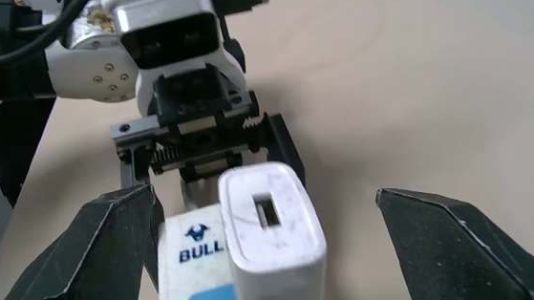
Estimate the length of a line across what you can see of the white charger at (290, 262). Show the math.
True span: about 2.3 cm
Edge pixels: (233, 272), (325, 257)
Span in pixels = sqrt((325 - 233)^2 + (272 - 257)^2) = 93 px
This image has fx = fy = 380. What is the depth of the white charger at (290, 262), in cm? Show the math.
Distance = focal length * true span / span in pixels = 380 * 2.3 / 93 = 9.4 cm
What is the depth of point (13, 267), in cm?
24.5
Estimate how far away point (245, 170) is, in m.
0.116
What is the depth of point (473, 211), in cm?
7.6
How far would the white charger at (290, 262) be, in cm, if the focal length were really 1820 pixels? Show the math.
Distance = focal length * true span / span in pixels = 1820 * 2.3 / 93 = 45.0 cm
